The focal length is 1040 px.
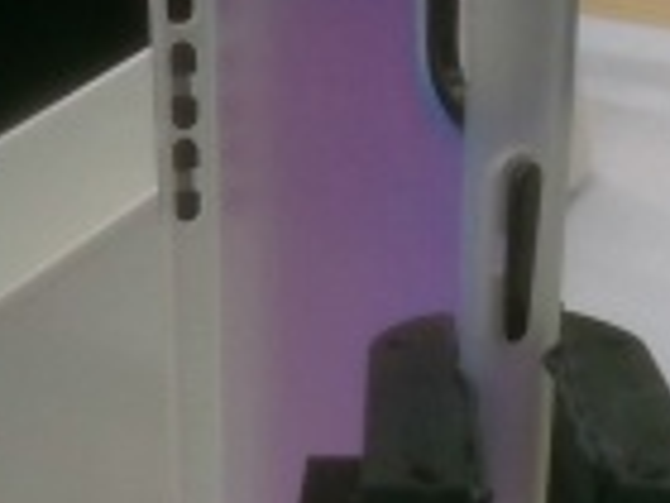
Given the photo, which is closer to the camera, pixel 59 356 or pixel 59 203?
pixel 59 356

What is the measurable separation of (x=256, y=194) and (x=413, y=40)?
0.033m

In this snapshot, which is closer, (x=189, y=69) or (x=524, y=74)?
(x=524, y=74)

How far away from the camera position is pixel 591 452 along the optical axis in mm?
78

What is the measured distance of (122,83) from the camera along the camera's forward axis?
353mm

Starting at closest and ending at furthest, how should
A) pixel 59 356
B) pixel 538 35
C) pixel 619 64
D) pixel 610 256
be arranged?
pixel 538 35
pixel 59 356
pixel 610 256
pixel 619 64

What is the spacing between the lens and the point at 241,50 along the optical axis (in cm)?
13.5

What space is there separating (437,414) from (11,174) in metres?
0.278

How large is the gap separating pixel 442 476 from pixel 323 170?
0.217ft

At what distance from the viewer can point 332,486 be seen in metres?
0.085

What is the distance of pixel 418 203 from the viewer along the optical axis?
0.130 metres

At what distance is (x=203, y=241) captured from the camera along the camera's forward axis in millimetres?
150

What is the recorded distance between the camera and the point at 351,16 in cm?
12.6

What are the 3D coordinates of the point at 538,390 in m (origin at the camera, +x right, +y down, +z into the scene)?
(0.018, 0.013, 0.092)

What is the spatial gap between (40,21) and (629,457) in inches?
33.41

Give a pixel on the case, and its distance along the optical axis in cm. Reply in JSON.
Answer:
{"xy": [337, 136], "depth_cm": 13.3}

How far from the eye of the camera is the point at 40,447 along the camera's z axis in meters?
0.272

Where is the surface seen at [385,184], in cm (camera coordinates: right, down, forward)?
(0.7, -0.8, 13.2)
